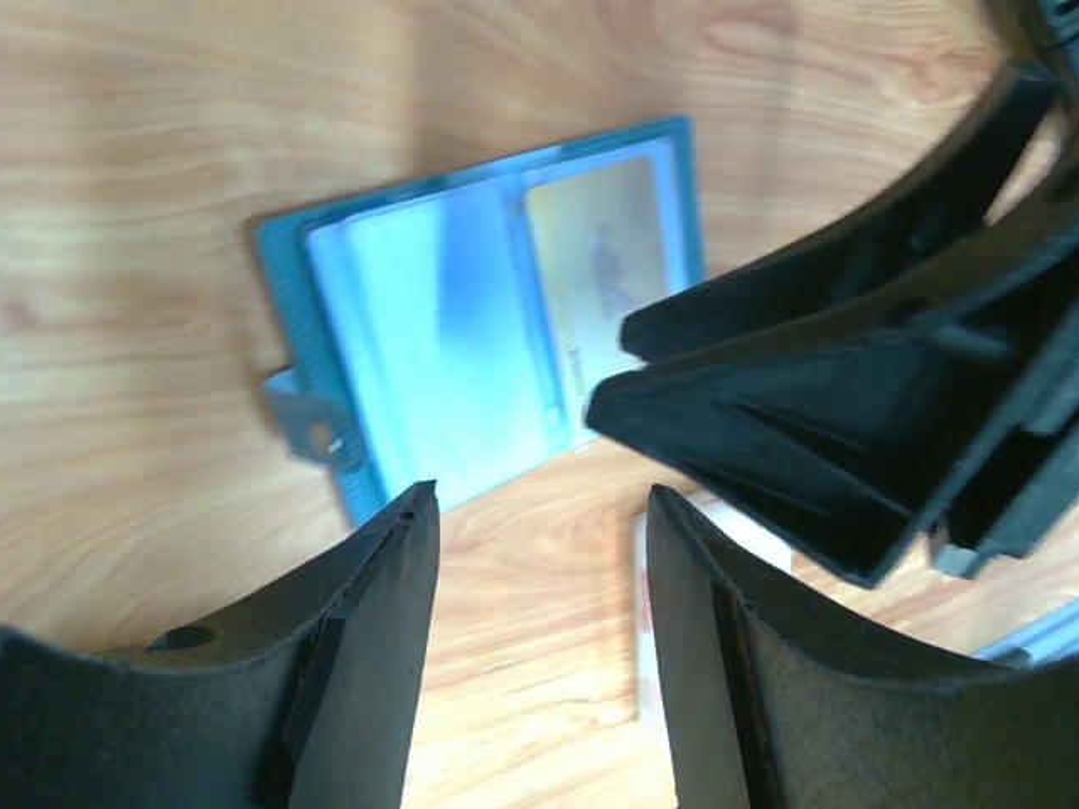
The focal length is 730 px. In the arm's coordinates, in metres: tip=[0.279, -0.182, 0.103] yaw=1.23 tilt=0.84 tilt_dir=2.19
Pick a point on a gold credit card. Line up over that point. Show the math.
Gold credit card: pixel (595, 231)
Where the gripper would land: (388, 413)
Error right in the picture ≈ 0.074 m
Error up in the picture ≈ 0.054 m
Picture right, in the arm's axes = (cos(yaw), sin(yaw)) = (cos(1.23), sin(1.23)) = (0.334, 0.942)
Picture up, in the arm's axes = (-sin(yaw), cos(yaw)) = (-0.942, 0.334)
Move = error right · picture right + error up · picture up = 0.074 · (0.334, 0.942) + 0.054 · (-0.942, 0.334) = (-0.026, 0.088) m
New position = tip + move = (0.279, -0.182) + (-0.026, 0.088) = (0.253, -0.094) m
Length of the move = √((-0.026)² + 0.088²) = 0.092 m
Lined up before the move (within 0.02 m)? 0.092 ≥ 0.02, so no
